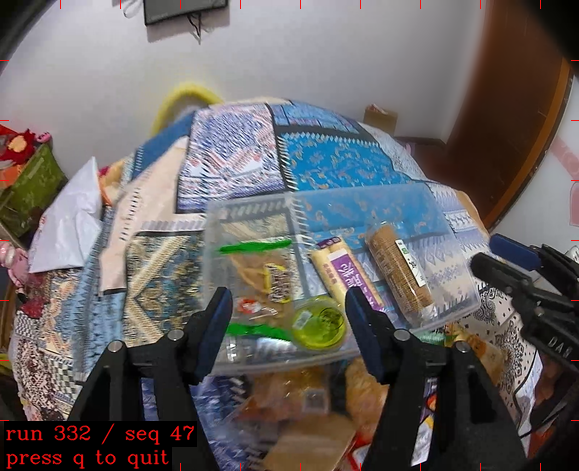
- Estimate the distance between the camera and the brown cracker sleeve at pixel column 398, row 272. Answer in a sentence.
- The distance between the lens and the brown cracker sleeve at pixel column 398, row 272 is 21.4cm.
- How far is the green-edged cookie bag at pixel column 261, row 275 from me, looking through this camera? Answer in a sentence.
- From the lens, the green-edged cookie bag at pixel column 261, row 275 is about 20.0cm away.
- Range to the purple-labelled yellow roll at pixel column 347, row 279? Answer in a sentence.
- The purple-labelled yellow roll at pixel column 347, row 279 sits 21.9cm from the camera.
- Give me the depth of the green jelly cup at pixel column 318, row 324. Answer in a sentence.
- From where the picture was taken, the green jelly cup at pixel column 318, row 324 is about 17.7cm away.
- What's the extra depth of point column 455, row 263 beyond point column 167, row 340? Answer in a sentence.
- How much farther point column 455, row 263 is than point column 167, row 340 from the camera: 18.3cm.
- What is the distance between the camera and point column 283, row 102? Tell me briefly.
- Point column 283, row 102 lies at roughly 47.5cm from the camera.
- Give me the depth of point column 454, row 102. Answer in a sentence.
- The estimated depth of point column 454, row 102 from the camera is 131.8cm.
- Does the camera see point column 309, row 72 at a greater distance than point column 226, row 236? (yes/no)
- Yes.
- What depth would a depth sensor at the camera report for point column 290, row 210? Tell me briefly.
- Point column 290, row 210 sits 29.6cm from the camera.
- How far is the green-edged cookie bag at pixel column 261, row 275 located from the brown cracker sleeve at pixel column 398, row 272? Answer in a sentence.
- From the green-edged cookie bag at pixel column 261, row 275 to the brown cracker sleeve at pixel column 398, row 272 it is 14.2cm.
